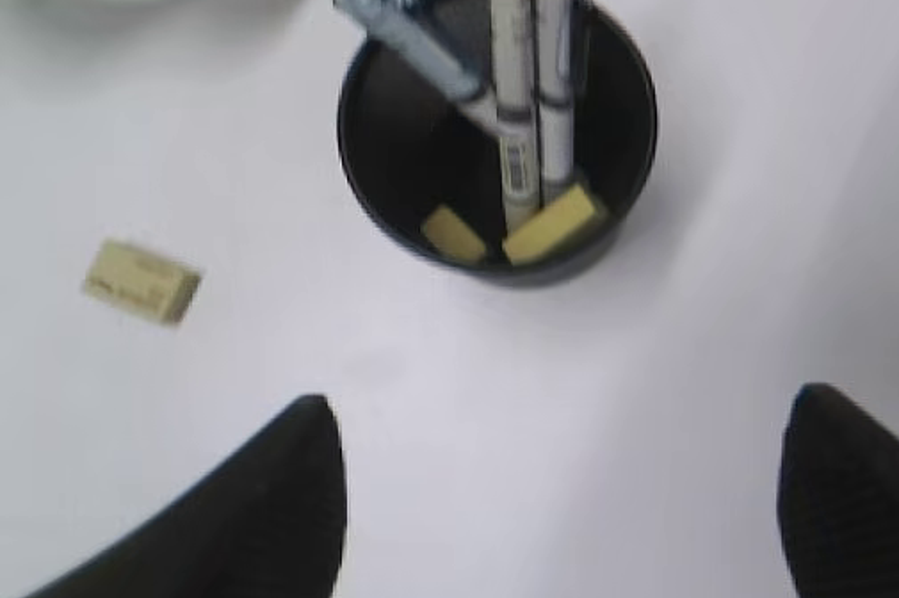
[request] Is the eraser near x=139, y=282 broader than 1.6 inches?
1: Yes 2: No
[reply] 2: No
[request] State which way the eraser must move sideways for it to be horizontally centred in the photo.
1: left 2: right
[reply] 2: right
